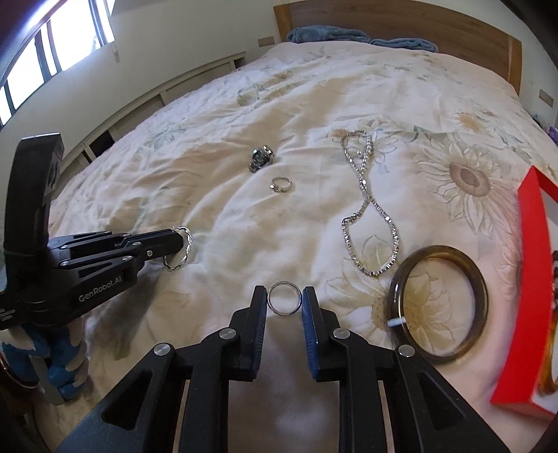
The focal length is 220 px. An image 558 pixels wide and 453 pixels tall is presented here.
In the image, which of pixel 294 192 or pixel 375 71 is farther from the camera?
pixel 375 71

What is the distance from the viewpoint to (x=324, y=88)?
300 mm

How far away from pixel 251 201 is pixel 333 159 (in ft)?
0.304

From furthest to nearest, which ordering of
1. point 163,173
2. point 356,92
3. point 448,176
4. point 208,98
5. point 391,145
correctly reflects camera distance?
point 208,98 → point 356,92 → point 163,173 → point 391,145 → point 448,176

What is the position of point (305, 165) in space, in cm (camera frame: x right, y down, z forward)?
(2.1, -7.1, 20.3)

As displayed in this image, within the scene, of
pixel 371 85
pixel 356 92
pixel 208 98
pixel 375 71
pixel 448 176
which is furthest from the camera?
pixel 208 98

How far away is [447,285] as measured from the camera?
0.347 feet

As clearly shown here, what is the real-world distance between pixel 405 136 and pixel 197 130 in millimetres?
309

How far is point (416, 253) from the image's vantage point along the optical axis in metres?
0.115

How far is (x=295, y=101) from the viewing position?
0.877ft

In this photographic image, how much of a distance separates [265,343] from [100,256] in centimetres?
12.1

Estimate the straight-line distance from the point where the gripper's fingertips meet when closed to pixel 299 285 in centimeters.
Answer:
1.1

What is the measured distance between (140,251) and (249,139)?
17.6 centimetres

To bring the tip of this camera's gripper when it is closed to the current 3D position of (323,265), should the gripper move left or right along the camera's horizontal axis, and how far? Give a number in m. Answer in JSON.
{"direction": "right", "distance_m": 0.025}

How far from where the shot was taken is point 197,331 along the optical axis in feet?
0.408

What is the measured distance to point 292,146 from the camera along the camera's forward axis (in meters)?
0.226

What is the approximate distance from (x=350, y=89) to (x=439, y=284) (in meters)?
0.377

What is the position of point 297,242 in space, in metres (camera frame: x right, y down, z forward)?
(0.009, 0.003, 0.154)

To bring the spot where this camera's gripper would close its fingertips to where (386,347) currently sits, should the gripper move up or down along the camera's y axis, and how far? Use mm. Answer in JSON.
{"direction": "down", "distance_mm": 24}

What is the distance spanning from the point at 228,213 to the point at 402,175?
0.157 m

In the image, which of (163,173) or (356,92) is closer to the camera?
(163,173)

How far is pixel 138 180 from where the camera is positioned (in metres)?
0.228

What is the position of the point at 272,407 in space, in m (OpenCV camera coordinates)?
(-0.006, 0.093, 0.090)

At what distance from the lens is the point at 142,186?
22.2 cm

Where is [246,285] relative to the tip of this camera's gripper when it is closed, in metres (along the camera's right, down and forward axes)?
(-0.027, -0.005, 0.011)

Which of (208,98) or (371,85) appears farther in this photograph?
(208,98)

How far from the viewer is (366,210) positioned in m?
0.155
